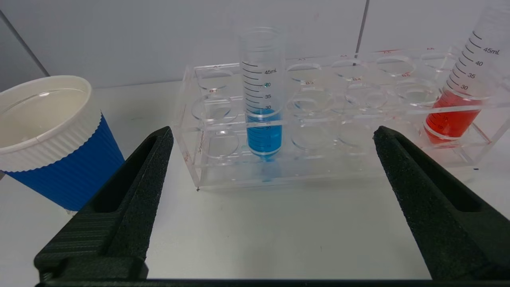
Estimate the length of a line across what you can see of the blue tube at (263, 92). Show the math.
True size ~ 2.7 cm
Opposite edges: (243, 94), (284, 91)
Apparent size = sqrt((284 - 243)**2 + (94 - 91)**2) = 41 px
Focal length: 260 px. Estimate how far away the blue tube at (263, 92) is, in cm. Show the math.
Distance from the camera = focal length * true size / apparent size = 260 * 2.7 / 41 = 17.1 cm
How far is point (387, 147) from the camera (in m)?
0.106
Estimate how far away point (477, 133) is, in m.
0.265
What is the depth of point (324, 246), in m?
0.197
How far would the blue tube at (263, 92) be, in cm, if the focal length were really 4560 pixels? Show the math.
Distance from the camera = focal length * true size / apparent size = 4560 * 2.7 / 41 = 300.3 cm
